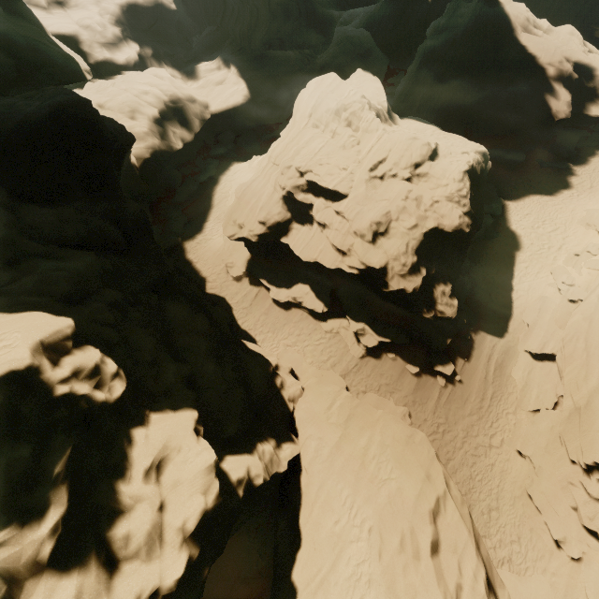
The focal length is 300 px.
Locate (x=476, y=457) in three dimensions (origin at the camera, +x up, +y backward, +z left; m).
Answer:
(-7.94, -15.07, -8.92)

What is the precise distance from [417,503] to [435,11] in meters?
59.3

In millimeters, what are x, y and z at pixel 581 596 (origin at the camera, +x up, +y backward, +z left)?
(-11852, -11945, -11255)

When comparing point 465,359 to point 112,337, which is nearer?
point 112,337

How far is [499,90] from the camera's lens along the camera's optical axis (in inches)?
1079

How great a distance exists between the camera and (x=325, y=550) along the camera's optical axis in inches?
351

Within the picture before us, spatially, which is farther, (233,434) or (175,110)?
(175,110)

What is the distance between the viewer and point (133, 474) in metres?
7.21

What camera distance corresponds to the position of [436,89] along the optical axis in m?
31.1

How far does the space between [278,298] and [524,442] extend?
15.1m

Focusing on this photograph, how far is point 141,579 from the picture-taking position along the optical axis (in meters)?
6.44

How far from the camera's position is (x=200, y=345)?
1181 centimetres

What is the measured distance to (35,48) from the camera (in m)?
16.0

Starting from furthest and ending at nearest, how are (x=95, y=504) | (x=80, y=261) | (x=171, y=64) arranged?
(x=171, y=64)
(x=80, y=261)
(x=95, y=504)

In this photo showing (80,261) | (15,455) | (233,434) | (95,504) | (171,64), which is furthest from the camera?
(171,64)

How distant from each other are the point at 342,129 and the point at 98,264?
53.6ft

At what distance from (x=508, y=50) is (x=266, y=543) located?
41.9 metres

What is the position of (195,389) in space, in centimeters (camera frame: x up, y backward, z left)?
(-308, -1020, 356)

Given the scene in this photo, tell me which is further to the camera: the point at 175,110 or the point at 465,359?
the point at 175,110

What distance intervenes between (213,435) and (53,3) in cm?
3817

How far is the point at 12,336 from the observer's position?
665 centimetres

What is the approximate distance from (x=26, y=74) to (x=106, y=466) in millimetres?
20321

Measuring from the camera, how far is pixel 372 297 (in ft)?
60.1
